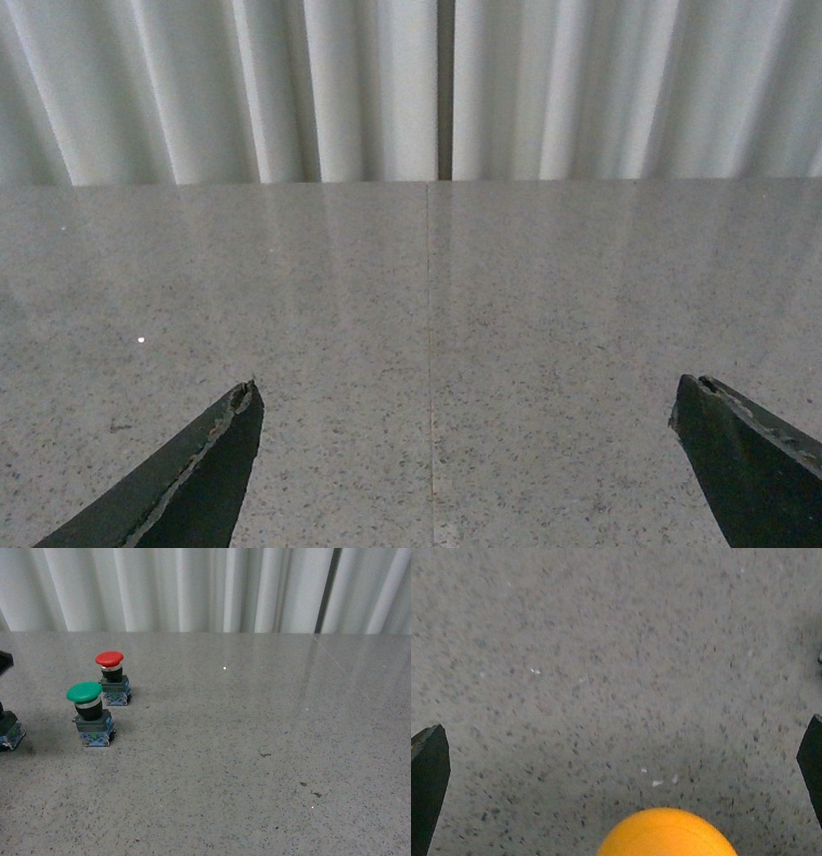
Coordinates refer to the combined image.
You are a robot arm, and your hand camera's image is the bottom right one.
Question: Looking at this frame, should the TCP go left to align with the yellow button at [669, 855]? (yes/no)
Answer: No.

